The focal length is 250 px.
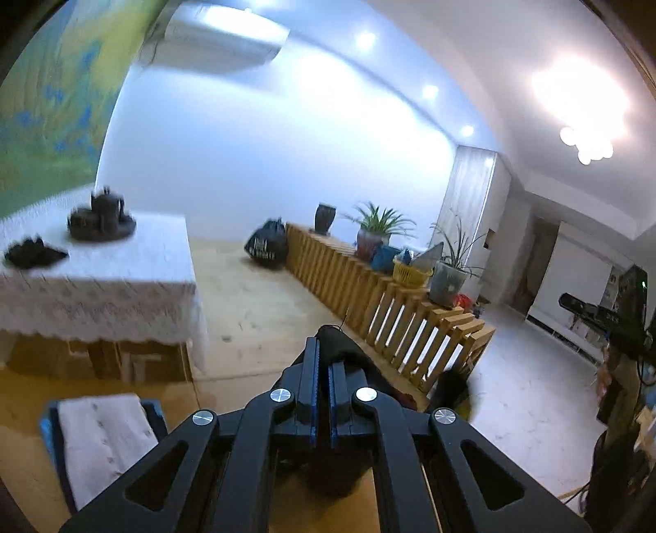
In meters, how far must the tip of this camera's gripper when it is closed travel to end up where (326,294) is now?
1.143

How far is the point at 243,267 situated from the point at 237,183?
2.278ft

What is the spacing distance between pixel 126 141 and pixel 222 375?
159.0 cm

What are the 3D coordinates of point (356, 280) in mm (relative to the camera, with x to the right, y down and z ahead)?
(145, 19, 1100)

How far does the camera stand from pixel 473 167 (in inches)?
106.87

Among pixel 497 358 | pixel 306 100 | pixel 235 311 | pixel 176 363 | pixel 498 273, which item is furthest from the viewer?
pixel 498 273

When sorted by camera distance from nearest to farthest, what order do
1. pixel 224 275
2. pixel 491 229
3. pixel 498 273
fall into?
pixel 224 275 → pixel 491 229 → pixel 498 273

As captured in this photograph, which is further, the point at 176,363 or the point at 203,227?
the point at 203,227

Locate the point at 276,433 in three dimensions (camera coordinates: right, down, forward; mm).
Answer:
(-14, 48, 65)

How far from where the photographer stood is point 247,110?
1.454 meters

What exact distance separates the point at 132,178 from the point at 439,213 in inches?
135.53

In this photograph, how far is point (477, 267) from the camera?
327.2 cm

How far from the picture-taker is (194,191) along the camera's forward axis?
1.514m

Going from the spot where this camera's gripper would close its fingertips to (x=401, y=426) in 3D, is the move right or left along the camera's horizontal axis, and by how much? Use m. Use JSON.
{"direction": "right", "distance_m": 0.023}

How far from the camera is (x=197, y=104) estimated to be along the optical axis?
1248 mm

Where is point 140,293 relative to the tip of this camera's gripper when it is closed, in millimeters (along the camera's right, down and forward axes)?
(-372, 1, 285)

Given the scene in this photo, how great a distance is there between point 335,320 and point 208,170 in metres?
1.318

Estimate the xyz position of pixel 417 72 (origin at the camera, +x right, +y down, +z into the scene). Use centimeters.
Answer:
(81.9, -177.5, 155.6)

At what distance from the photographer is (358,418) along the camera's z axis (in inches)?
2.89

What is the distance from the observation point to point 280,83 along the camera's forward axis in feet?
4.803

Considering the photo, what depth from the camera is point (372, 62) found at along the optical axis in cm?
159.0

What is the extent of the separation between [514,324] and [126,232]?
16.395 ft

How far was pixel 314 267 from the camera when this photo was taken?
1370 mm

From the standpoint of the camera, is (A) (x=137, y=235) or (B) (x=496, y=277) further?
(B) (x=496, y=277)

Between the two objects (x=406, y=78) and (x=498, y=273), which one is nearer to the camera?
(x=406, y=78)

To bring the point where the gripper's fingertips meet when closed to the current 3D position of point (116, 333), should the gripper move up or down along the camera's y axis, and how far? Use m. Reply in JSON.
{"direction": "down", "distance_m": 0.091}

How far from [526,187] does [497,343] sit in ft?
8.804
